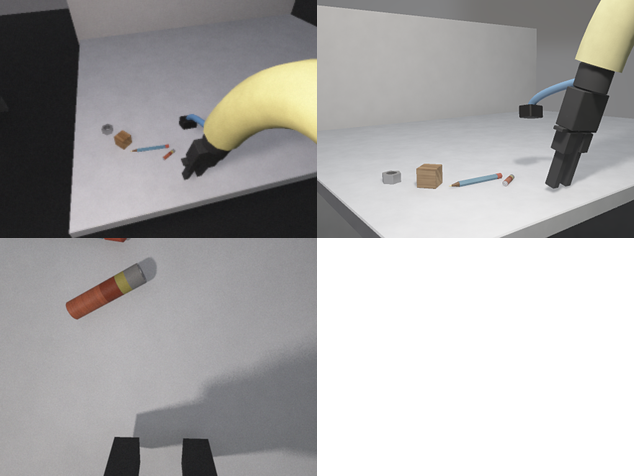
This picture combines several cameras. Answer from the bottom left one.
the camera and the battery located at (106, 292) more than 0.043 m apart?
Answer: Yes
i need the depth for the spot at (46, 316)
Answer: ~0.124 m
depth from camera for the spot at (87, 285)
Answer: ~0.117 m
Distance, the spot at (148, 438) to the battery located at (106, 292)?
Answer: ~0.087 m
